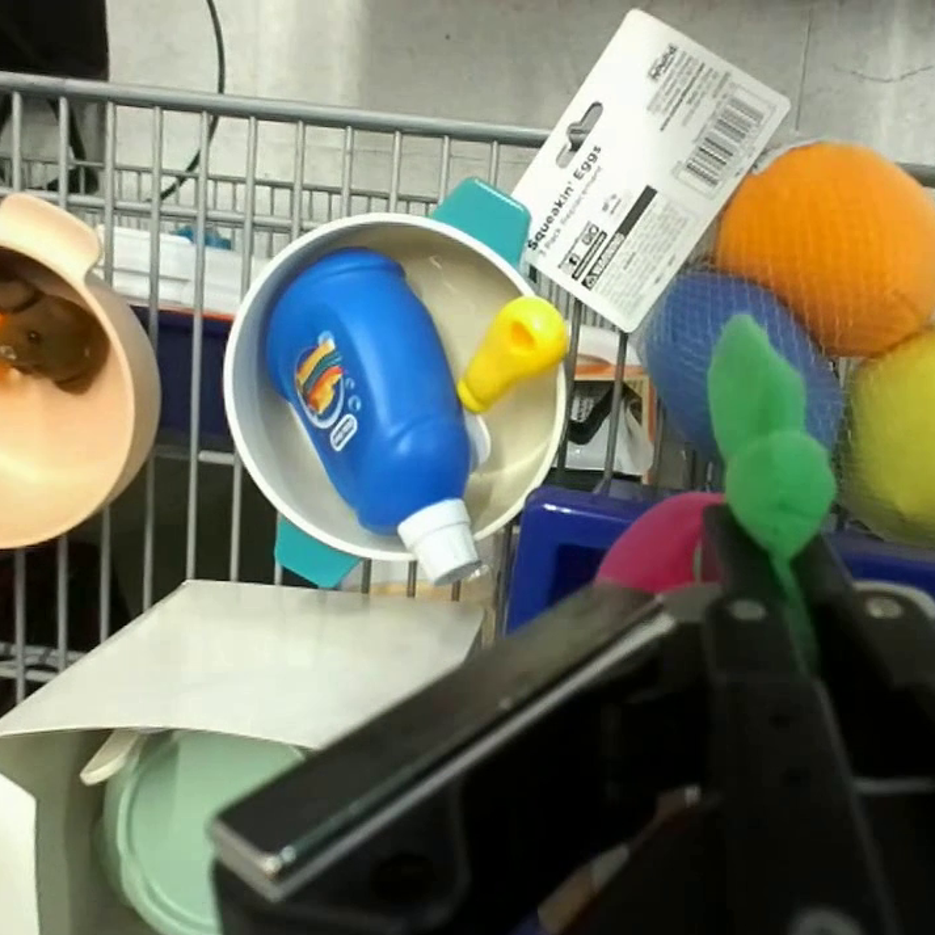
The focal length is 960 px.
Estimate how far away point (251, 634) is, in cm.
36.4
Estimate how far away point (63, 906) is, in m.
0.312
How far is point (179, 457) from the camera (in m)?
0.417
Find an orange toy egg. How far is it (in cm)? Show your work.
Position in the image: (830, 231)
Opposite edges: (753, 173), (931, 314)
Size in pixels = √((931 − 753)² + (314 − 173)²) = 227 px
Physical size ≈ 8.0 cm
Depth = focal length × physical size ÷ size in pixels = 960 × 8.0 ÷ 227 = 33.8 cm
